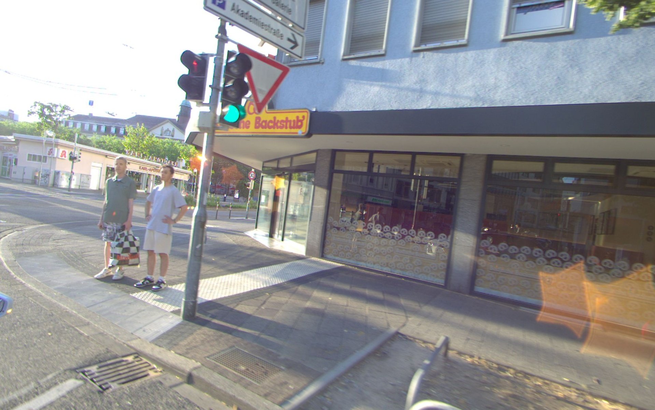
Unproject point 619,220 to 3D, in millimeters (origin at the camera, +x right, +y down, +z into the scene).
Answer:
(8052, 157, 9327)

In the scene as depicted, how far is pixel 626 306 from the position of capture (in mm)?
5585

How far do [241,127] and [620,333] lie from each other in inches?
260

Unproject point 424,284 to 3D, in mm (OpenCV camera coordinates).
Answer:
(2018, 1420, 7085)

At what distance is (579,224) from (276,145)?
13415 mm

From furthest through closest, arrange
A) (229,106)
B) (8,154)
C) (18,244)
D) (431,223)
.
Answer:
(8,154), (431,223), (18,244), (229,106)

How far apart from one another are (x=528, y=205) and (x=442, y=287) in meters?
11.0

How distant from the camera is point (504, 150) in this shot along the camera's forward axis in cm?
606

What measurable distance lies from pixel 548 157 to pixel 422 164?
4.90m

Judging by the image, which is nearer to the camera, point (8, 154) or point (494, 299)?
point (494, 299)

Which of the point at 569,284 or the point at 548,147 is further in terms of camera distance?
the point at 569,284

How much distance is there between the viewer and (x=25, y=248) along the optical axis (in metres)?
6.53

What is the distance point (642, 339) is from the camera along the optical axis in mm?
5315

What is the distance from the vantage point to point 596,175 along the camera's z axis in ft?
28.4

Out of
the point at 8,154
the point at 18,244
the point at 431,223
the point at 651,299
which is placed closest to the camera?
the point at 651,299

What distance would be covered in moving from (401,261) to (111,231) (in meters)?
5.55

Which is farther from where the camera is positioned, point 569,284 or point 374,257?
point 374,257

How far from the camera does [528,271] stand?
629 centimetres

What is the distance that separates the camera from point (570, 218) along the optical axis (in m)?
14.5

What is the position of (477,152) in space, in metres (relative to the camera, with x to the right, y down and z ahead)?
(2.87, -1.16, 6.54)

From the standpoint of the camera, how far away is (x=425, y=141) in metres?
6.14

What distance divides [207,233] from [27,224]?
8290mm

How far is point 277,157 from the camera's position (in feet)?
37.7
